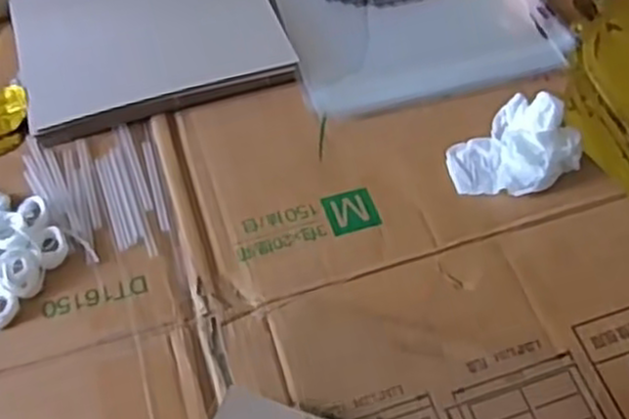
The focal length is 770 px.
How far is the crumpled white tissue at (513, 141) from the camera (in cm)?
52.1
